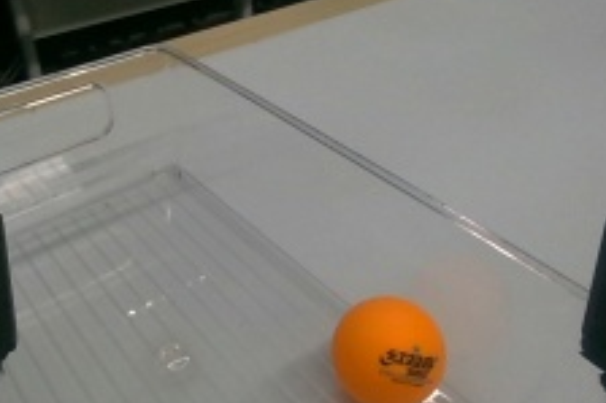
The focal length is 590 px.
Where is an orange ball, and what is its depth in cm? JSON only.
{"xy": [388, 350], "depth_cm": 19.7}
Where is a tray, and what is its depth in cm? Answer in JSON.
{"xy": [209, 225], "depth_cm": 31.4}
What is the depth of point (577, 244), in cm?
29.8
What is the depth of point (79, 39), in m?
2.060
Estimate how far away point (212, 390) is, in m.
0.233
